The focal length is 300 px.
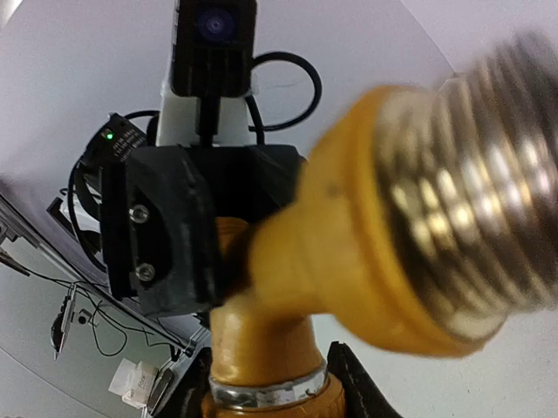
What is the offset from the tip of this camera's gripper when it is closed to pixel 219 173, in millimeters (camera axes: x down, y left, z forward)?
(-66, 24, 28)

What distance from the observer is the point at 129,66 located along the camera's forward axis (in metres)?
0.548

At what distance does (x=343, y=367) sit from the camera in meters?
0.074

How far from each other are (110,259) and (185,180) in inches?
2.96

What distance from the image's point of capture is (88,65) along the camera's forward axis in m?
0.528

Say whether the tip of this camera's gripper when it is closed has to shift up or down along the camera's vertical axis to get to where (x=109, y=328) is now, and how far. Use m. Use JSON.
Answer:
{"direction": "down", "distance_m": 0.300}

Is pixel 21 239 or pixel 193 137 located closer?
pixel 193 137

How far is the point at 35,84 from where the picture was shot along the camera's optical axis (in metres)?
0.510

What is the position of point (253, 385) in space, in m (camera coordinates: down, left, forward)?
(0.042, 0.005, 0.063)

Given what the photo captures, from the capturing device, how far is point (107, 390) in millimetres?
1228

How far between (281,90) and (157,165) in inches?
23.04

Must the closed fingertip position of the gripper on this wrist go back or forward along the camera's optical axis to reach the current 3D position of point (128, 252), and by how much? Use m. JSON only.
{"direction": "forward", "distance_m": 0.031}

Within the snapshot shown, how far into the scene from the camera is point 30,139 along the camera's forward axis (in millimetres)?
545

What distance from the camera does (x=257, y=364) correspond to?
0.062 m

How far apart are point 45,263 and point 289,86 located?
31.31 inches

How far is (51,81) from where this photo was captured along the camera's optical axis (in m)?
0.519

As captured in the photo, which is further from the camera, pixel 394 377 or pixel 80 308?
pixel 80 308

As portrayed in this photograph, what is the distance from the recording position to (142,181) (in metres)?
0.095

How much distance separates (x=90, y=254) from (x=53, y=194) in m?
0.321

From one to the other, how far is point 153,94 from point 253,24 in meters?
0.548

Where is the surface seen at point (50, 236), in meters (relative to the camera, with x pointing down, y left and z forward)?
(0.068, 0.565, 0.618)

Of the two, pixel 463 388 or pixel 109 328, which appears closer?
pixel 463 388

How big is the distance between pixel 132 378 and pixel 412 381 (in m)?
0.857

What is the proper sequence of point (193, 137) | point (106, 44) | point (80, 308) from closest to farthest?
point (193, 137)
point (106, 44)
point (80, 308)

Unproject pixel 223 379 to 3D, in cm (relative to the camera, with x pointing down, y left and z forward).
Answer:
(4.2, 1.2, 6.6)

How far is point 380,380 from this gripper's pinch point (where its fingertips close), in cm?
30.0

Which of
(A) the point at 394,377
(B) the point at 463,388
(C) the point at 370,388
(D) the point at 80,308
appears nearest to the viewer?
(C) the point at 370,388
